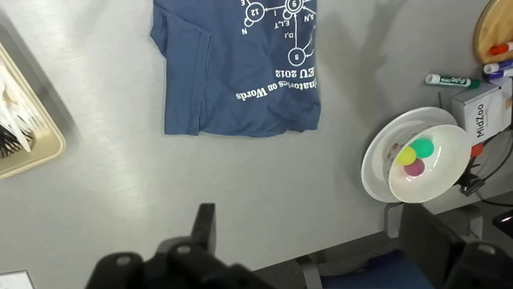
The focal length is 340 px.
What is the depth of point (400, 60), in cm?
63.0
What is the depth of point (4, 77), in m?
0.497
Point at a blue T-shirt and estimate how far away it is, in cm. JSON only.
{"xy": [239, 70], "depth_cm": 54.9}
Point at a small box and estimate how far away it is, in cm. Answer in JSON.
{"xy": [478, 111], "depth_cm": 67.1}
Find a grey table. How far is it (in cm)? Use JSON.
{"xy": [116, 225], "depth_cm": 67.4}
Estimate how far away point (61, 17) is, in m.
0.487
